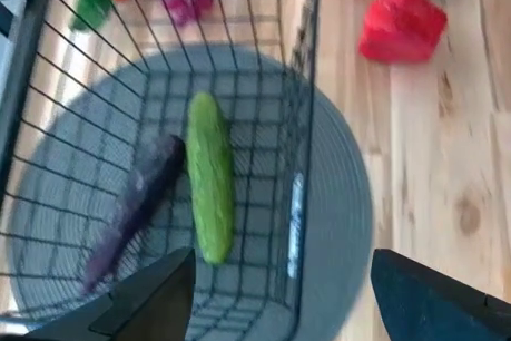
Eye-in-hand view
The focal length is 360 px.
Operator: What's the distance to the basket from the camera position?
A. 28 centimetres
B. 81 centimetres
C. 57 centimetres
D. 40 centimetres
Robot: D
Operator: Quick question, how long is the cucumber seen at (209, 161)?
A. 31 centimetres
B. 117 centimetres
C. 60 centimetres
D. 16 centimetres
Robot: D
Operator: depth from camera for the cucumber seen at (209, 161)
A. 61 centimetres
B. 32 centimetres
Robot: B
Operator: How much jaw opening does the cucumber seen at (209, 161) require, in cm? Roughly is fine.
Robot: 4 centimetres
